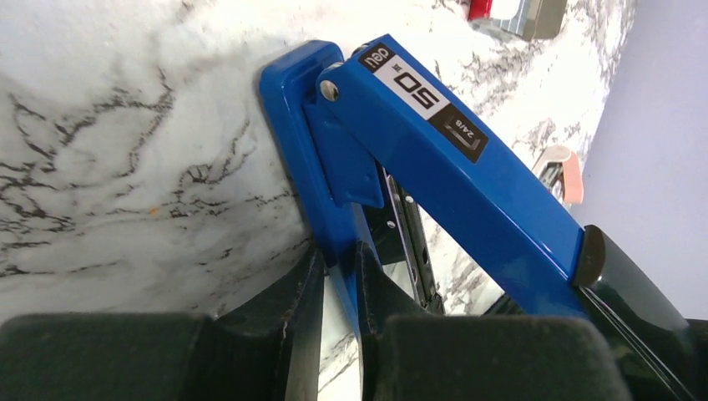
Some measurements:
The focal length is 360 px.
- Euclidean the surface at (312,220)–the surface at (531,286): 7.5 cm.
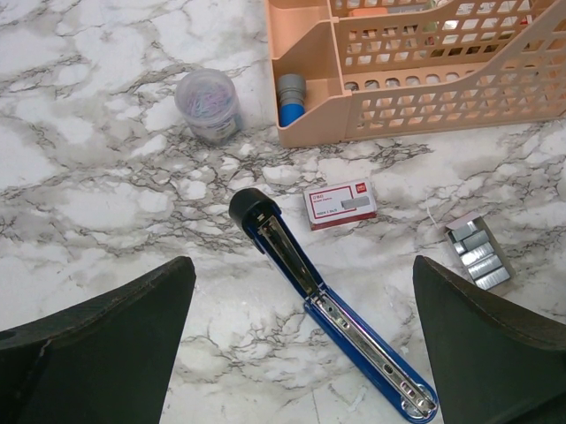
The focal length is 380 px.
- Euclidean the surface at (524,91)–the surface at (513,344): 36.4 cm.
